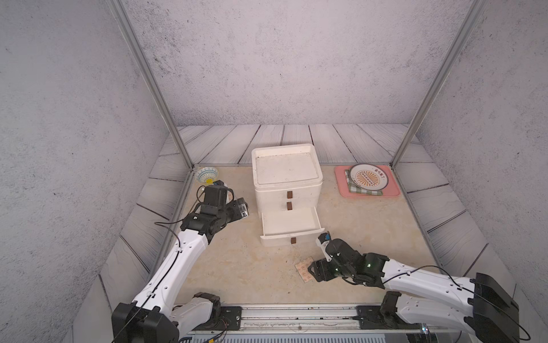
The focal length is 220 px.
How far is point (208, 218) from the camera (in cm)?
55.5
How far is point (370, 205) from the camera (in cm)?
105.9
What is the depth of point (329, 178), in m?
1.182
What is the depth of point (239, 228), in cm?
98.1
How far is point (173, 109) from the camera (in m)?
1.015
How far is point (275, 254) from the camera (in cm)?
90.0
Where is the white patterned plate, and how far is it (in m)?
(367, 176), 1.160 m
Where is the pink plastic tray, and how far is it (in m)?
(342, 185), 1.132 m
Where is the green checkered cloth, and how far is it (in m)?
(352, 187), 1.105 m
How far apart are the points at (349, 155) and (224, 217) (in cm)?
85.2
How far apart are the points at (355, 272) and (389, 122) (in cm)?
79.2
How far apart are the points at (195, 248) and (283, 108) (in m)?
0.755
